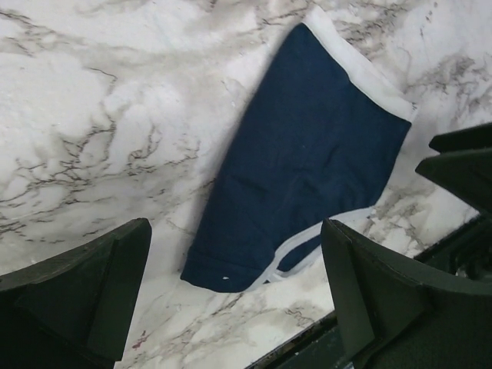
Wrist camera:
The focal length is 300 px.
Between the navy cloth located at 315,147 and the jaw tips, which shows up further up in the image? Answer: the navy cloth located at 315,147
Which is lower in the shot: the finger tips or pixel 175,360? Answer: pixel 175,360
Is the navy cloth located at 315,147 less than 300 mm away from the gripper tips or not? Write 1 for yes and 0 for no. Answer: 1
